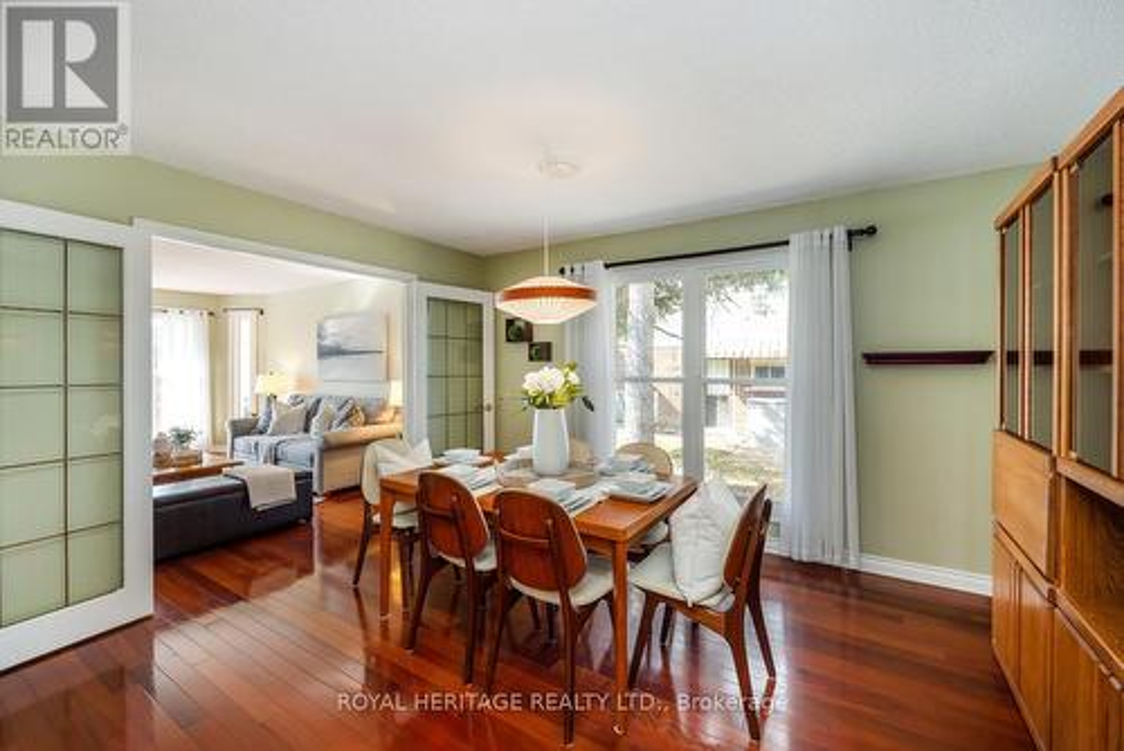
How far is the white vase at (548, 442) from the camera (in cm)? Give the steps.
Edge pixels: (550, 408), (550, 476)
Physical span ≈ 35.6 cm
Span in pixels = 476 - 408 = 68 px
Focal length ≈ 480 px
Distance from the camera = focal length * physical span / span in pixels = 480 * 35.6 / 68 = 251.3 cm
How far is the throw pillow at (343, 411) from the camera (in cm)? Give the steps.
Edge pixels: (348, 397), (341, 428)
Physical span ≈ 37.3 cm
Span in pixels = sqrt((348 - 341)^2 + (428 - 397)^2) = 32 px
Distance from the camera = focal length * physical span / span in pixels = 480 * 37.3 / 32 = 559.5 cm
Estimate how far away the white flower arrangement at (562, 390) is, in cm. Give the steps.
Edge pixels: (522, 400), (593, 402)
Physical span ≈ 36.0 cm
Span in pixels = sqrt((593 - 522)^2 + (402 - 400)^2) = 71 px
Distance from the camera = focal length * physical span / span in pixels = 480 * 36.0 / 71 = 243.4 cm
